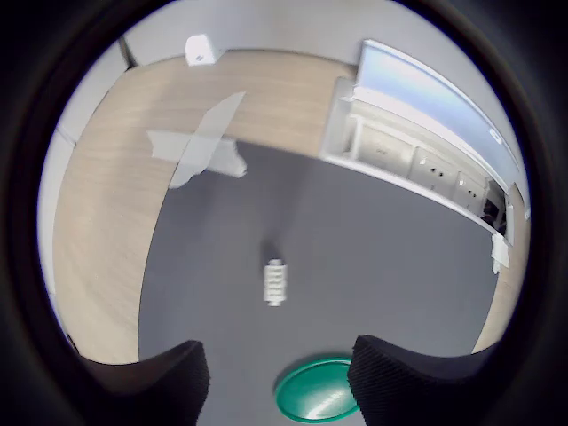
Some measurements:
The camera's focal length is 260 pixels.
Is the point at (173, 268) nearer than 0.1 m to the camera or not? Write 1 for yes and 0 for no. 0
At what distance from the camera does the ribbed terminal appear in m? 0.157 m
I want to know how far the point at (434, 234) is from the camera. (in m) 0.179 m
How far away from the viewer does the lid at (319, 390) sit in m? 0.151 m
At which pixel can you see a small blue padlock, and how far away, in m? There isn't a small blue padlock in this view.
